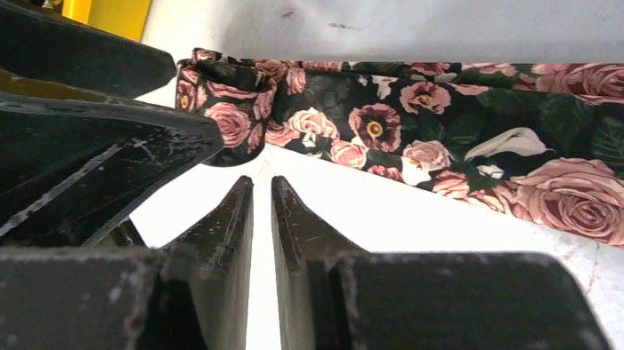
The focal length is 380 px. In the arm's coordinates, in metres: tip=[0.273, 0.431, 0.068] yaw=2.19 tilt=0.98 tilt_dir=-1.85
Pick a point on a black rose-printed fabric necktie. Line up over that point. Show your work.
Black rose-printed fabric necktie: pixel (506, 136)
Where the gripper would land: (333, 160)
Error right in the image ≈ 0.073 m
Error up in the image ≈ 0.020 m
Image right, in the arm's axes = (cos(yaw), sin(yaw)) = (cos(2.19), sin(2.19)) = (-0.580, 0.814)
Image up, in the arm's axes = (-sin(yaw), cos(yaw)) = (-0.814, -0.580)
Move = error right × image right + error up × image up = 0.073 × (-0.580, 0.814) + 0.020 × (-0.814, -0.580) = (-0.059, 0.048) m
Target = tip + move = (0.273, 0.431) + (-0.059, 0.048) = (0.214, 0.479) m
Length of the move = √((-0.059)² + 0.048²) = 0.076 m
Lined up before moving (within 0.02 m)? 0.076 ≥ 0.02, so no
